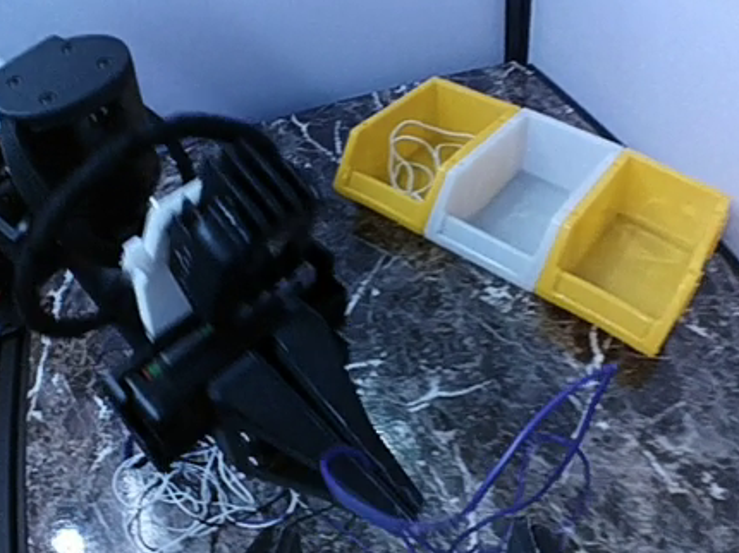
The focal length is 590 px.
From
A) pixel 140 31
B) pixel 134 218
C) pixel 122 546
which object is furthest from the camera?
pixel 140 31

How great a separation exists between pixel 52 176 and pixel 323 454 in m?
0.140

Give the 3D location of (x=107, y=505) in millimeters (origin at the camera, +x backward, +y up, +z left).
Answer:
(-424, -186, 214)

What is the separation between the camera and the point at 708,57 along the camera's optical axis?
503 millimetres

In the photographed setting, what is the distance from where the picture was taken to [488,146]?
0.559 metres

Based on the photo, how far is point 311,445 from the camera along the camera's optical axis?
18.7cm

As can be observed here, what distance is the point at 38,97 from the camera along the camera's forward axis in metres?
0.185

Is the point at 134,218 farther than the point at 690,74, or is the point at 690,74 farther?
the point at 690,74

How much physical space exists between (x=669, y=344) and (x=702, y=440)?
3.82 inches

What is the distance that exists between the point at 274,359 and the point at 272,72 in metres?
0.669

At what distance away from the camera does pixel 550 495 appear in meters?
0.400

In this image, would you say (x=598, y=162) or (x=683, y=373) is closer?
(x=683, y=373)

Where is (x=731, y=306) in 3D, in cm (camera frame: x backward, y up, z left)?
(-49.1, -3.1, -34.5)

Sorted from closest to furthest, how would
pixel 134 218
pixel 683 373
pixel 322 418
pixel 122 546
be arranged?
pixel 322 418 → pixel 134 218 → pixel 122 546 → pixel 683 373

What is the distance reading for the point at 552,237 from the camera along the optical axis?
1.579 feet

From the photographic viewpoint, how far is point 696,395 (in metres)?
0.435

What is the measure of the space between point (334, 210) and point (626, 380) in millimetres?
349

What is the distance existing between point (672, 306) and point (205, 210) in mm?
403

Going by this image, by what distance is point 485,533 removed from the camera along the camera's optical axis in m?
0.387

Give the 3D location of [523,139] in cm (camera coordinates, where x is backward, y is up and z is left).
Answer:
(-60.7, 14.7, -16.5)

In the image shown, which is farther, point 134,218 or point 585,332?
point 585,332

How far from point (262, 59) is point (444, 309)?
0.459 metres

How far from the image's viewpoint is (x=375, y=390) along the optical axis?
48.0 cm
